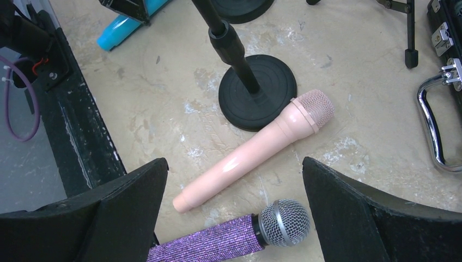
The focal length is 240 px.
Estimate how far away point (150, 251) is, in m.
0.30
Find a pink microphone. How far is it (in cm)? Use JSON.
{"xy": [307, 114], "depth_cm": 26.1}
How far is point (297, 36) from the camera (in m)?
0.34
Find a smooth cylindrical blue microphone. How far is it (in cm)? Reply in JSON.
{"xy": [122, 27], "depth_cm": 41.2}
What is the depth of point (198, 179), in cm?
30.7
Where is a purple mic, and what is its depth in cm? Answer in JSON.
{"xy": [276, 227], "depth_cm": 24.6}
